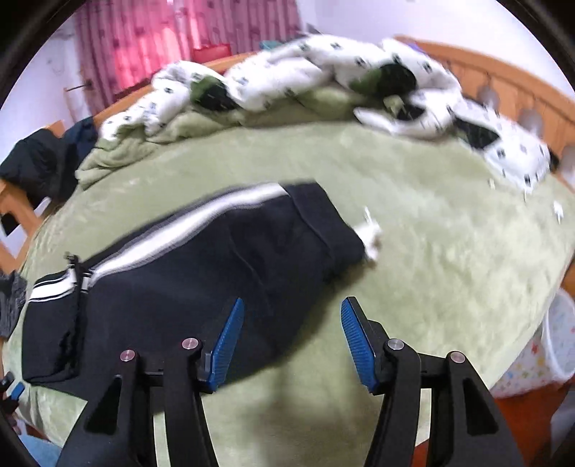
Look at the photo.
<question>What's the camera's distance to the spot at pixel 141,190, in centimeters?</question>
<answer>47.0 cm</answer>
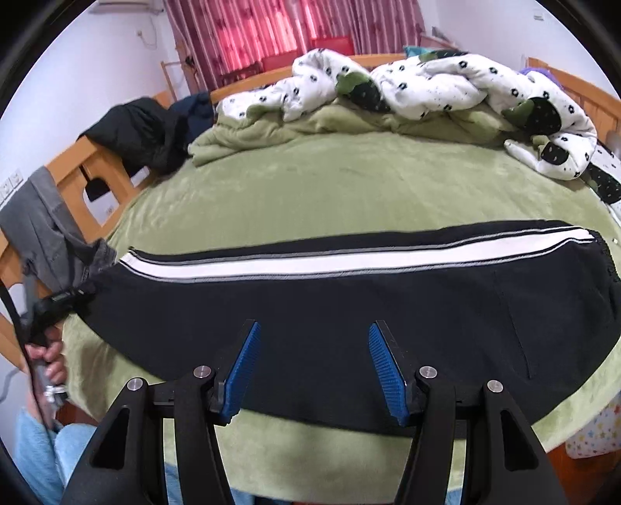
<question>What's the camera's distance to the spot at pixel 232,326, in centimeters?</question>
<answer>29.0 cm</answer>
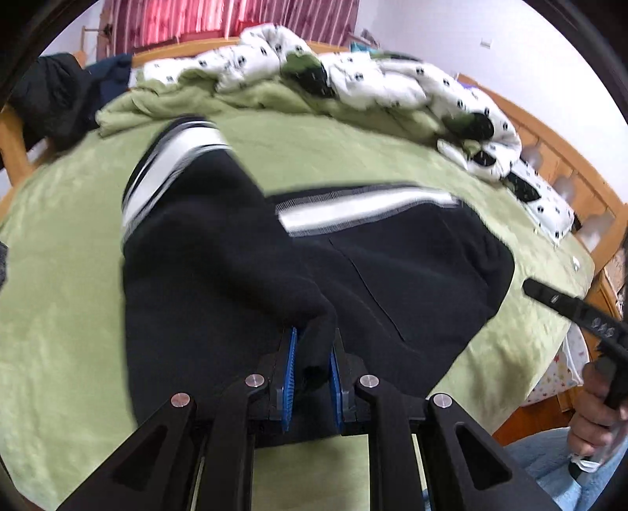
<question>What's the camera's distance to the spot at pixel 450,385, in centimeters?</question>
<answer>20.3 cm</answer>
